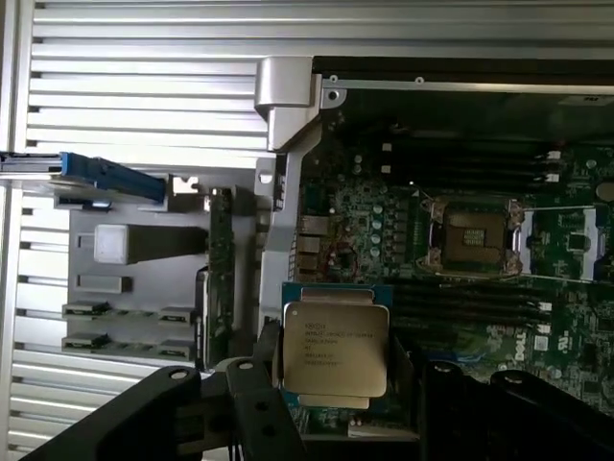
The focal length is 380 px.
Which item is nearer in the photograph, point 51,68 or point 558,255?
point 558,255

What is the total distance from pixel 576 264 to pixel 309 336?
0.33m

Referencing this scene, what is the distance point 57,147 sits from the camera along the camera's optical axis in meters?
0.43

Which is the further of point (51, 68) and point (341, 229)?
point (51, 68)

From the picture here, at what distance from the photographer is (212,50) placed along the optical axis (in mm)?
408

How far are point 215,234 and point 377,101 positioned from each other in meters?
0.18

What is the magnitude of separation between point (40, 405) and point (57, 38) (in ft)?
1.41

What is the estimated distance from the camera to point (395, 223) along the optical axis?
14.35 inches

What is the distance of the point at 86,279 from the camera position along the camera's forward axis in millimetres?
412

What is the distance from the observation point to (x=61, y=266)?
1.416ft

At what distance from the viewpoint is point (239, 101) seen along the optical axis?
15.90 inches

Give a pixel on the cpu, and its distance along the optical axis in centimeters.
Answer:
(336, 351), 13.7 centimeters

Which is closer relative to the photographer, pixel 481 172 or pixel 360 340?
pixel 360 340

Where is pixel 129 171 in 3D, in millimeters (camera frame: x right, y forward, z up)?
(-151, 320, 54)

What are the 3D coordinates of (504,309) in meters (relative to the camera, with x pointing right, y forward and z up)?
(0.186, 0.353, -0.070)

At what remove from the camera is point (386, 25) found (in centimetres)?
38.7

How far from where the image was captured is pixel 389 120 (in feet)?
1.06

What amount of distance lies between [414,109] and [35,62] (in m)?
0.44
